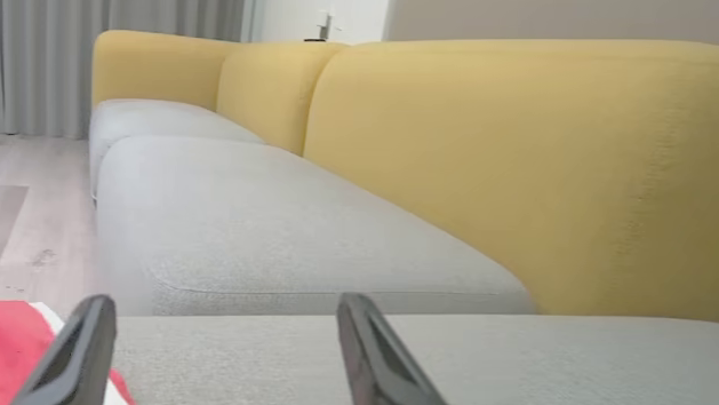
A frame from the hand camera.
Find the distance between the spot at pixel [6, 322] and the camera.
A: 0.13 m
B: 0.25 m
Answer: B
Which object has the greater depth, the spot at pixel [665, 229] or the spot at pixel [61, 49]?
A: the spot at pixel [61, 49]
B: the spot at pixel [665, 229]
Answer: A
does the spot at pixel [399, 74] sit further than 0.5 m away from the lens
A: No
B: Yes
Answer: B
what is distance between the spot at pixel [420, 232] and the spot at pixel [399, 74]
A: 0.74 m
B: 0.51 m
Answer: B
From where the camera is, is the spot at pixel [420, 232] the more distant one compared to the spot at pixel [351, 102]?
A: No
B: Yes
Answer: A
